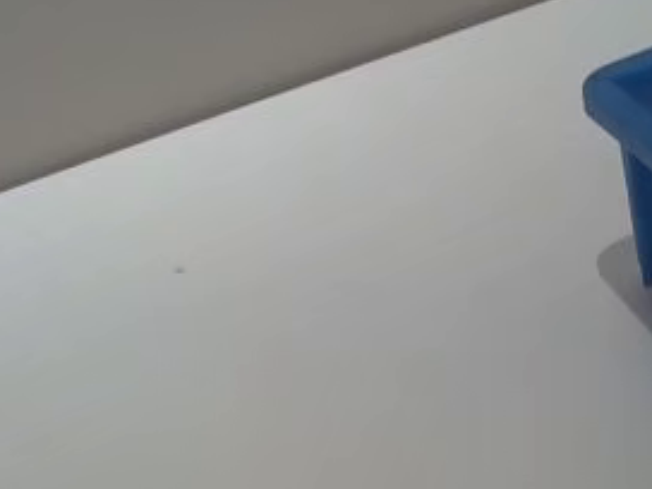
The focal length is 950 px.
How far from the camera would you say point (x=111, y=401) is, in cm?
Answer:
31.3 cm.
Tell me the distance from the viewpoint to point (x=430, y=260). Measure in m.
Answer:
0.334 m.
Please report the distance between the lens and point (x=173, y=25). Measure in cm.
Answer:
47.7 cm.
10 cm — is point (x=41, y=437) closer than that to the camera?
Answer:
No.
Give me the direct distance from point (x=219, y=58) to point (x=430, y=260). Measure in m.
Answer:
0.205 m.
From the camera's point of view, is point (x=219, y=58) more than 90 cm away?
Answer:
No.
